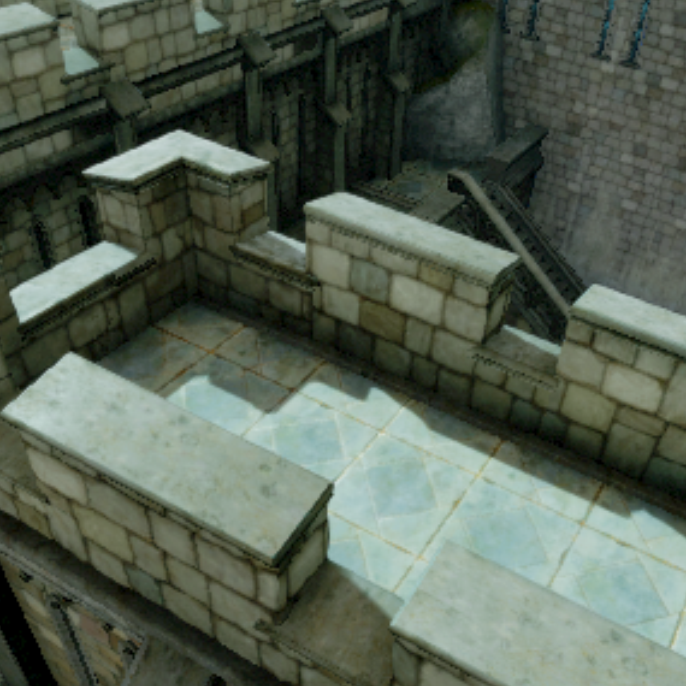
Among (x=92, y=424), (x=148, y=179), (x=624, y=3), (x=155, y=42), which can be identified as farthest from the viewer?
(x=624, y=3)

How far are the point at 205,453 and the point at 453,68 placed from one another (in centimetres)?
2061

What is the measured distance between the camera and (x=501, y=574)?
13.8ft

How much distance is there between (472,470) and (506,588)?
2.95 meters

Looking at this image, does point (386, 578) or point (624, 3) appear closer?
point (386, 578)

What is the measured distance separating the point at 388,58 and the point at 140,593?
58.6ft

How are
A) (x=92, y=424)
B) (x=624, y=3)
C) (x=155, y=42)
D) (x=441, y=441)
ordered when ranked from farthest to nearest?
(x=624, y=3), (x=155, y=42), (x=441, y=441), (x=92, y=424)

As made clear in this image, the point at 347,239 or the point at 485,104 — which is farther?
the point at 485,104

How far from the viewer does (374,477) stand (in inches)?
275

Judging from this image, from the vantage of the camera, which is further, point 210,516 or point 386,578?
point 386,578

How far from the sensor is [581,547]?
6.34 metres

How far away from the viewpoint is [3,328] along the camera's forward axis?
7.11 metres

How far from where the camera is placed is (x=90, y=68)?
530 inches

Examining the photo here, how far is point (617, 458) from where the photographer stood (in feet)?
22.7

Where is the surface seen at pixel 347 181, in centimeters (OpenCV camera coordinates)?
(26, -431, 2195)

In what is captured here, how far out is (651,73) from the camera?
72.8ft

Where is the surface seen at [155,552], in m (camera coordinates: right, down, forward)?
(-1.25, 1.45, 5.32)

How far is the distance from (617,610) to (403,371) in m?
3.25

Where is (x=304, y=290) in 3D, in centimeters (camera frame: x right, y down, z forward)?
(-35, -51, 821)

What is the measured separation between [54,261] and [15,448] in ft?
29.3

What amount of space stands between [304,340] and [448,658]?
4.99 m

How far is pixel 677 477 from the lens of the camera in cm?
664

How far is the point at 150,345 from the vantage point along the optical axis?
27.7 feet
